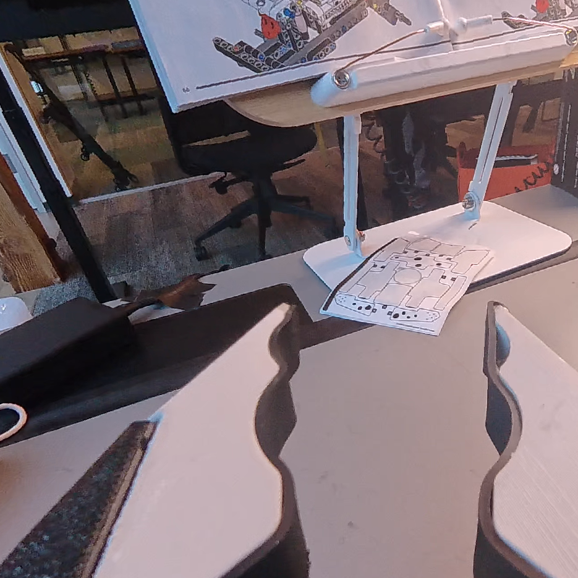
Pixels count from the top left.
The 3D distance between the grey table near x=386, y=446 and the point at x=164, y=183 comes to 370.1 centimeters.
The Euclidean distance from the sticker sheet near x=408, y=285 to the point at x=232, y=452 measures 33.2 centimeters.
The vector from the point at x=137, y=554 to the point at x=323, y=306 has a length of 34.9 centimeters.
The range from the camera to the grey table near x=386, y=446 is 26.6 centimeters.
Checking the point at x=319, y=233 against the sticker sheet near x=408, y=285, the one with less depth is the sticker sheet near x=408, y=285.
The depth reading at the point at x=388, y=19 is 35.6 centimeters.
